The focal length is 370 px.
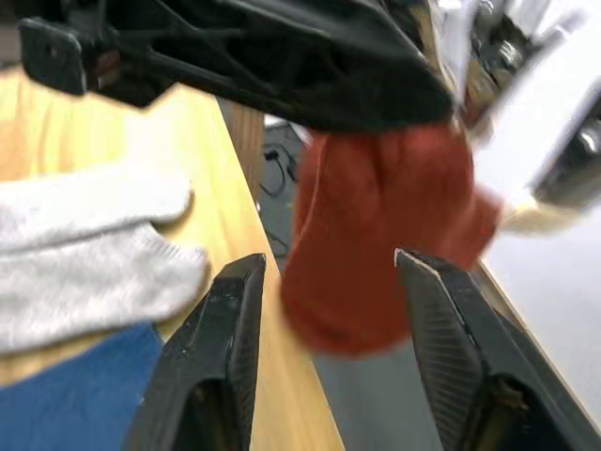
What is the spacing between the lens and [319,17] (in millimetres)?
84

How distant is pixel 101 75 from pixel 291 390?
216mm

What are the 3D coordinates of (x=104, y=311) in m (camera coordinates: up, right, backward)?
(-0.060, -0.131, -0.242)

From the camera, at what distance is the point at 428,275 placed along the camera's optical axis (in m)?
0.08

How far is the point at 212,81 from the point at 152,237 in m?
0.22

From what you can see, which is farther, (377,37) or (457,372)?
(377,37)

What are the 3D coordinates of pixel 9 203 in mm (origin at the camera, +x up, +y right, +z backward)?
(14, -233, -290)

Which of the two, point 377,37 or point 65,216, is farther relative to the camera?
point 65,216

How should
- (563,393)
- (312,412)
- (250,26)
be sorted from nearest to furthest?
(563,393) < (250,26) < (312,412)

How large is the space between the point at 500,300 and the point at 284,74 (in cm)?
111.6

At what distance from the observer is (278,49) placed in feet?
0.28

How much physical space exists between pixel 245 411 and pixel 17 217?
0.31m

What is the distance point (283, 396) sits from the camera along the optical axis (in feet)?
0.79

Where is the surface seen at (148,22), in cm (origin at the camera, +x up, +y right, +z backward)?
(4.7, -3.6, -8.6)

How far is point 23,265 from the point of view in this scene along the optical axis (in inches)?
10.37

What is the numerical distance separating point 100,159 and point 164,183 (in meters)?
0.08

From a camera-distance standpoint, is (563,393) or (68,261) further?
(68,261)

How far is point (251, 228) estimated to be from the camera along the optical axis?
0.32 metres

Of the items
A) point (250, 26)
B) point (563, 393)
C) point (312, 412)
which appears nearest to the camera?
point (563, 393)

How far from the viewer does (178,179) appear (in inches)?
13.34

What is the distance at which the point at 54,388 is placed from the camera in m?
0.22

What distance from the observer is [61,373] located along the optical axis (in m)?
0.22
